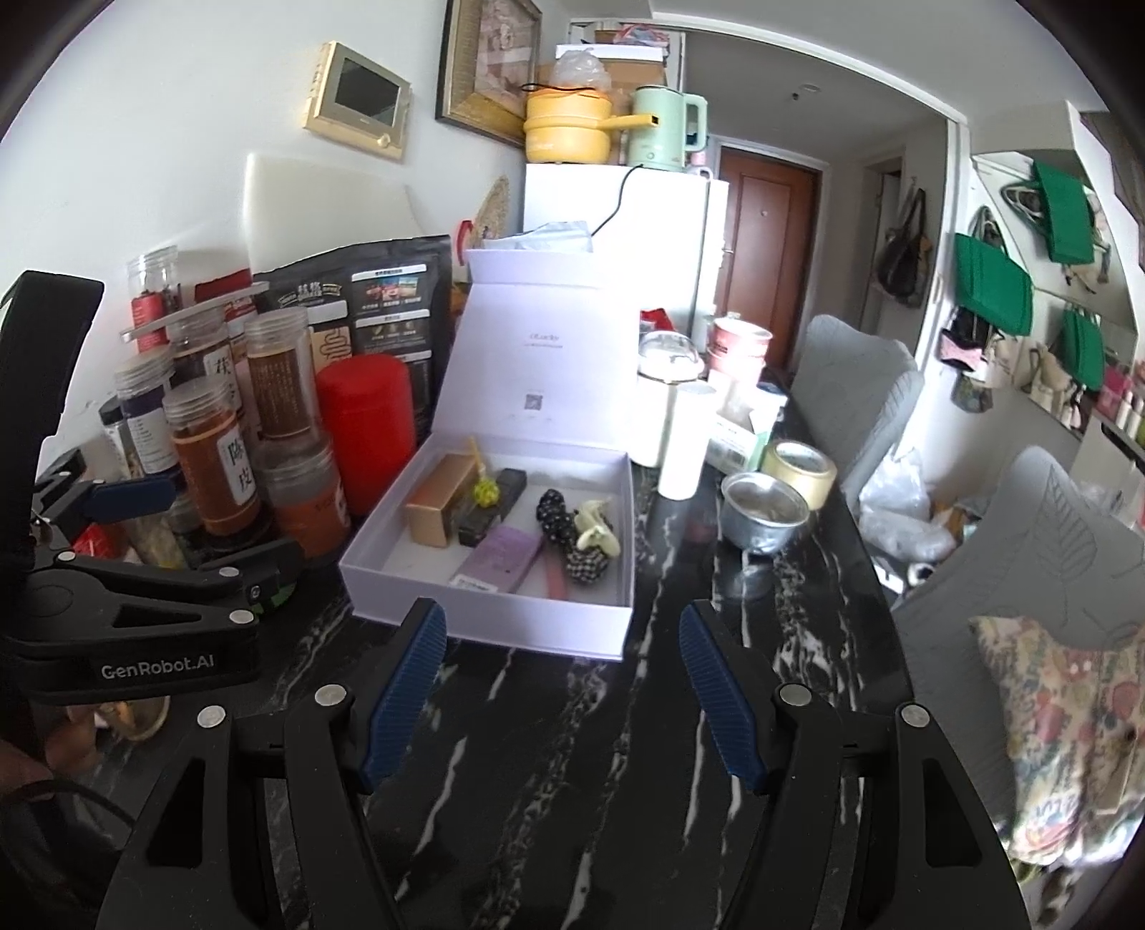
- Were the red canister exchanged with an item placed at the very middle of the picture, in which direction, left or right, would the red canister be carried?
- right
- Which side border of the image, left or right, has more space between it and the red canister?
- right
